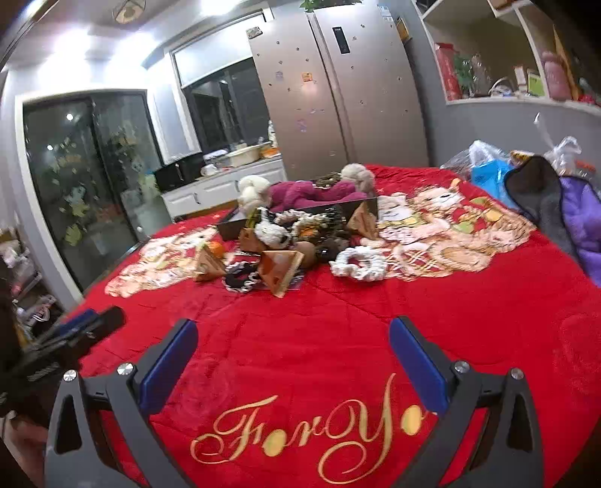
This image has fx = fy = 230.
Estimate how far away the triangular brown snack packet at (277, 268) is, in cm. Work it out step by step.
Actual size ≈ 4.3 cm
Edge pixels: (260, 260), (293, 276)
Size in the image = √((293 - 260)² + (276 - 260)²) = 37 px
Distance from the camera = focal length · actual size / size in the image = 230 · 4.3 / 37 = 26.7 cm
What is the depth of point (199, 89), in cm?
189.9
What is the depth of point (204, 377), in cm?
17.6
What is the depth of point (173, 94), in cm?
180.8
